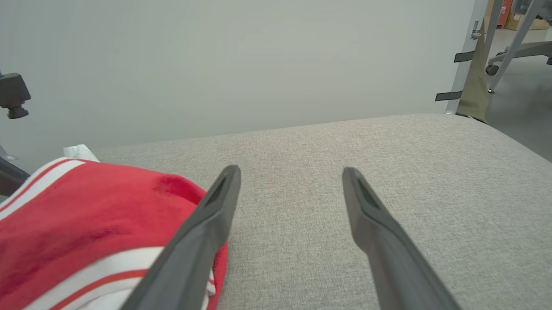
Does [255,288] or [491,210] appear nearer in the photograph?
[255,288]

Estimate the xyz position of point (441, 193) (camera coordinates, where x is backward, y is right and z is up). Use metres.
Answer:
(-0.239, 0.160, -0.038)

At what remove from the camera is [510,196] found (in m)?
0.229

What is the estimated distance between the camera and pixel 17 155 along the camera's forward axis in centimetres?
68.3

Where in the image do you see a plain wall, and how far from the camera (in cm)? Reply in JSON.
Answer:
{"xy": [241, 43], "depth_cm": 52.9}

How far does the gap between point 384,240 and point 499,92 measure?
181.3 cm

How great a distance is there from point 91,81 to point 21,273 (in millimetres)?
571

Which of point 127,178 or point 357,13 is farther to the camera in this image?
point 357,13

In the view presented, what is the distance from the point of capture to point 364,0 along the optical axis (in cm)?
48.5

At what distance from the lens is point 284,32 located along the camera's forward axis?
519mm

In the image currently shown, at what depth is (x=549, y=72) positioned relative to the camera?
149.6cm

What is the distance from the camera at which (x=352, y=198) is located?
0.306 feet

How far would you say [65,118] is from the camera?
0.624 metres

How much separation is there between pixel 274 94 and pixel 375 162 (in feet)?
1.191

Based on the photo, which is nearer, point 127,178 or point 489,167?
point 127,178

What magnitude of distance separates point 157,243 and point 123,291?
0.026m

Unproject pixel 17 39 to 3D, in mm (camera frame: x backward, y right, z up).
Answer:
(-515, -547, 244)

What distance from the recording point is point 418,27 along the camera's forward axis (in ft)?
1.686
